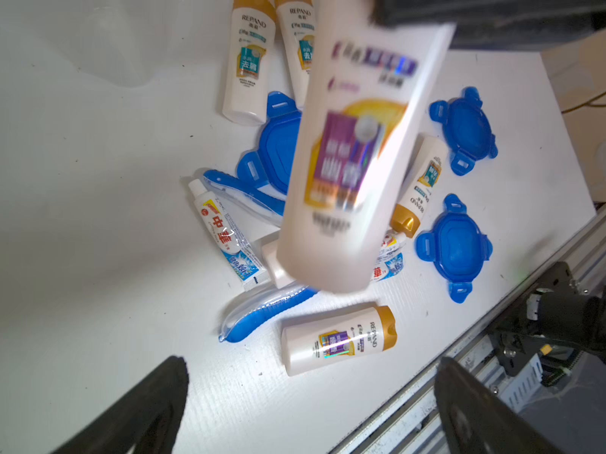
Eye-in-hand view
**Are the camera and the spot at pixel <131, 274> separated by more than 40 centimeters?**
No

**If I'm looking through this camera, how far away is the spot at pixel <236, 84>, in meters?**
0.234

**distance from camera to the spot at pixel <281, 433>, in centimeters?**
23.6

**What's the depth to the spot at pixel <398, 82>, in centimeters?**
7.4

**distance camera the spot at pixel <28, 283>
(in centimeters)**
19.1

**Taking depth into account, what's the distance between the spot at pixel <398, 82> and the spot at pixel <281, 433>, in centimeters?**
27.8

